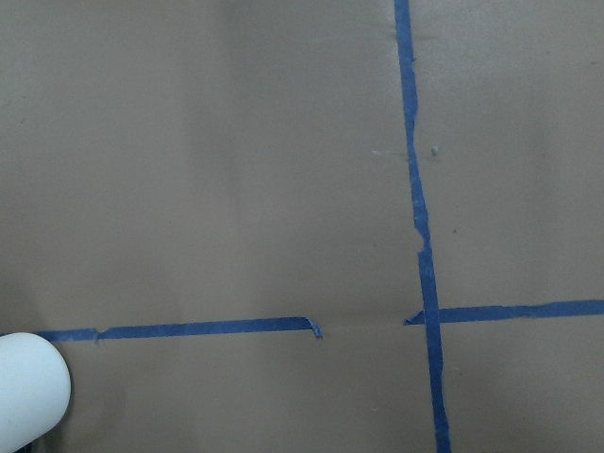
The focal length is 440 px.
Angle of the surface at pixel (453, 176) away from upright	90 degrees
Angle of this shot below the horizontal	77 degrees
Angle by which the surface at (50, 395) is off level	87 degrees
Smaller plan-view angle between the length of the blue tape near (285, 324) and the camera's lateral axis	5 degrees
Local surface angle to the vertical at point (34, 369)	2 degrees
